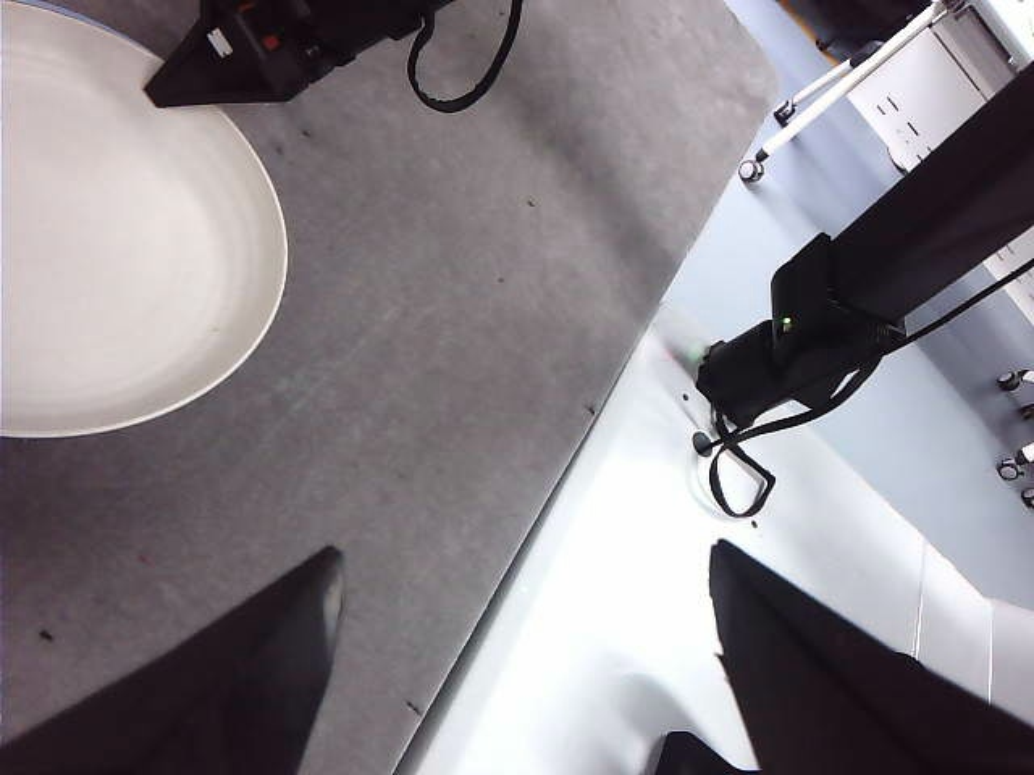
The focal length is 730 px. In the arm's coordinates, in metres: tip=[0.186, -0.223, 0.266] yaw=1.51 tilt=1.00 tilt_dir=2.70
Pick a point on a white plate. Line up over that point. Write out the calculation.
White plate: pixel (113, 242)
Going straight down, the gripper lands at: (238, 723)
Error right in the picture ≈ -0.100 m
Error up in the picture ≈ 0.195 m
Picture right, in the arm's axes = (cos(yaw), sin(yaw)) = (cos(1.51), sin(1.51)) = (0.061, 0.998)
Picture up, in the arm's axes = (-sin(yaw), cos(yaw)) = (-0.998, 0.061)
Move = error right × picture right + error up × picture up = -0.100 × (0.061, 0.998) + 0.195 × (-0.998, 0.061) = (-0.201, -0.088) m
New position = tip + move = (0.186, -0.223) + (-0.201, -0.088) = (-0.015, -0.311) m
Length of the move = √((-0.201)² + (-0.088)²) = 0.219 m
Lined up to begin with (within 0.02 m)? 0.219 ≥ 0.02, so no
